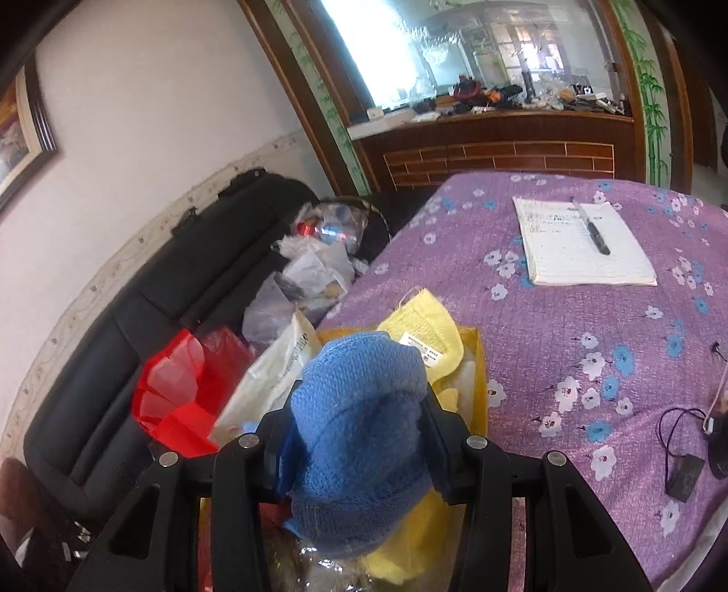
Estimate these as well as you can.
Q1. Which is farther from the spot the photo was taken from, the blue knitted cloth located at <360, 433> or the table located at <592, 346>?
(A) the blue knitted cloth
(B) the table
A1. (B) the table

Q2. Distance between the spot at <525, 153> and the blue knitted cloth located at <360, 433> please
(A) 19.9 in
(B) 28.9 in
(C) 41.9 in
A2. (C) 41.9 in

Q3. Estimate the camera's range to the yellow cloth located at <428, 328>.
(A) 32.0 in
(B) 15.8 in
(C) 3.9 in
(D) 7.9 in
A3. (D) 7.9 in

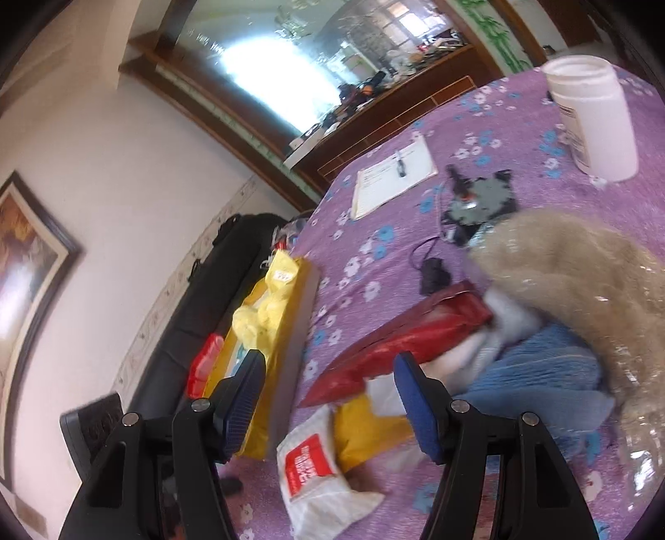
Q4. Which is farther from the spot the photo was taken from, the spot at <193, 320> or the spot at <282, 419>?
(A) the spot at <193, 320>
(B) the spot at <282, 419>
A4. (A) the spot at <193, 320>

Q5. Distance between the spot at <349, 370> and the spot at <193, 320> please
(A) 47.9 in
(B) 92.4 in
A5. (A) 47.9 in

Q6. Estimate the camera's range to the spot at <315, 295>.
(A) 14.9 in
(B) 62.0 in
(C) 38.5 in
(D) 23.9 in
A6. (A) 14.9 in

